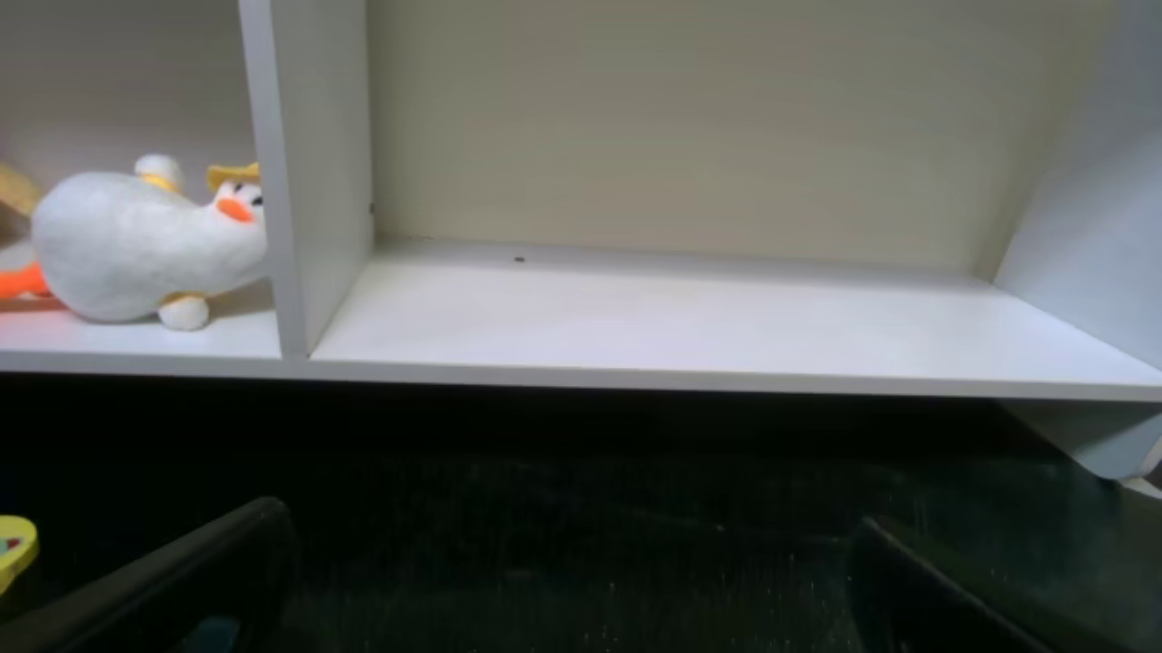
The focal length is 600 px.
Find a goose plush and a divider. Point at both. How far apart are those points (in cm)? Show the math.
Goose plush: pixel (137, 256), depth ≈ 28.7 cm
Divider: pixel (311, 182), depth ≈ 30.8 cm
Offset in the image plane ≈ 8.7 cm
Depth offset = 30.8 − 28.7 = 2.1 cm
Distance = √(offset in the image plane² + depth offset²) = √(8.7² + 2.1²) = 8.9 cm
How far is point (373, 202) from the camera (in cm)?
46.5
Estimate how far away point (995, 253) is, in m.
0.53
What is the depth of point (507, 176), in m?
0.47
